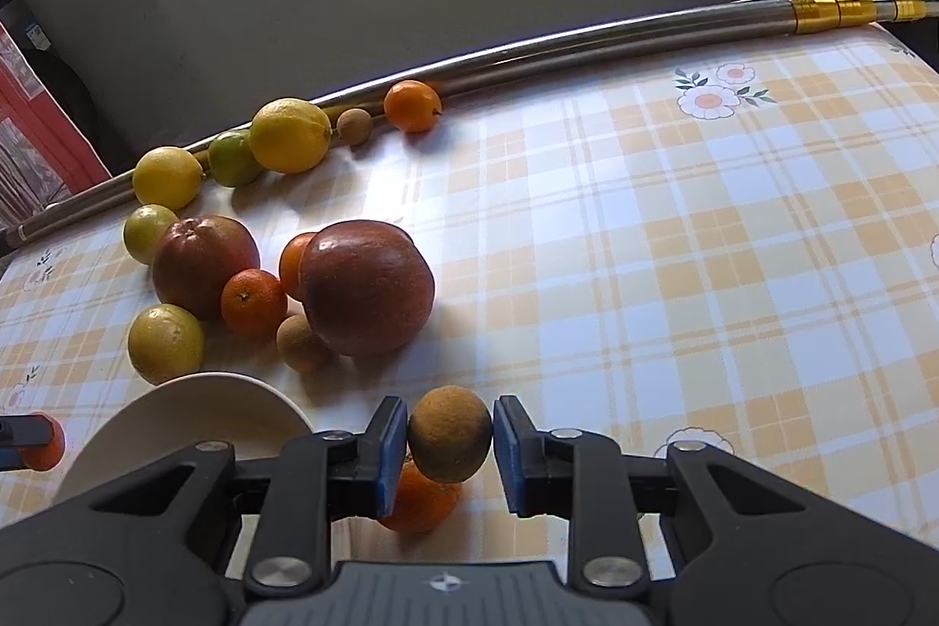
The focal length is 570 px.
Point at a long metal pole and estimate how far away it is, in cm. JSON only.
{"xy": [600, 36], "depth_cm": 36.7}
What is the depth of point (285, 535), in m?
0.067
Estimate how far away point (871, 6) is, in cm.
30.3
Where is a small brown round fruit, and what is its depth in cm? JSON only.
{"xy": [450, 426], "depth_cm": 13.1}
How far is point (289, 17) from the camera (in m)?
1.354
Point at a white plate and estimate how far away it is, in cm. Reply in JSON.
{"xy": [186, 415], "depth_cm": 26.7}
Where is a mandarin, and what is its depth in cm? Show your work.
Pixel: (412, 106)
Endpoints: (387, 92), (438, 121)
Span in the image = √((438 - 387)² + (121 - 92)²) = 59 px
True span ≈ 4.2 cm
Distance = focal length × true span / span in the image = 570 × 4.2 / 59 = 40.6 cm
